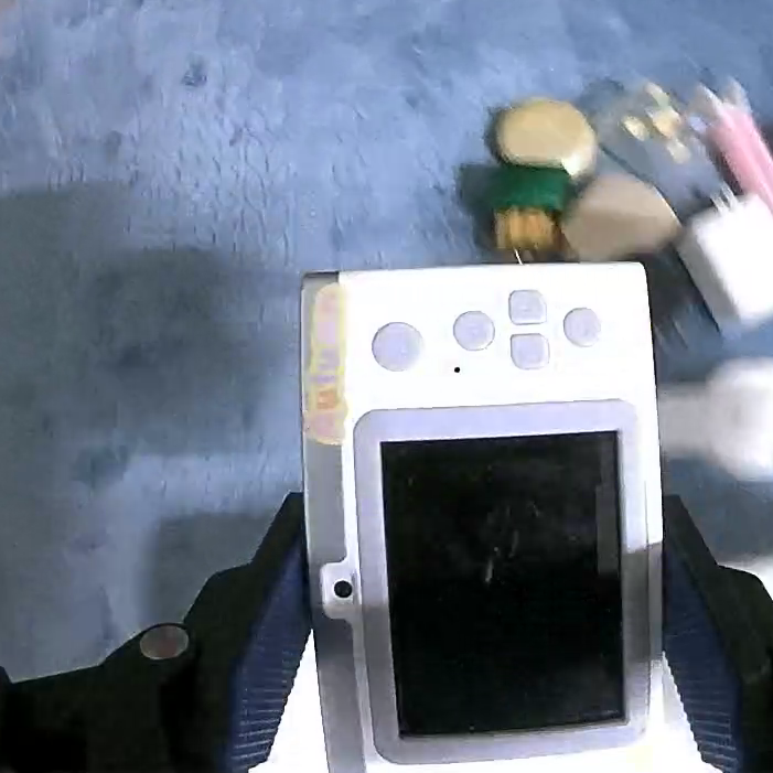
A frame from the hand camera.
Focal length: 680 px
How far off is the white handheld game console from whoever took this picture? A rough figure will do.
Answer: 10cm.
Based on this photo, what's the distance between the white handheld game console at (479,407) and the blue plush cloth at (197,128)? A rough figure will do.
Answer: 33cm.
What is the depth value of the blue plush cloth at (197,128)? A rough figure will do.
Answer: 35cm.
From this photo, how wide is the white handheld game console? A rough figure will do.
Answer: 5cm.
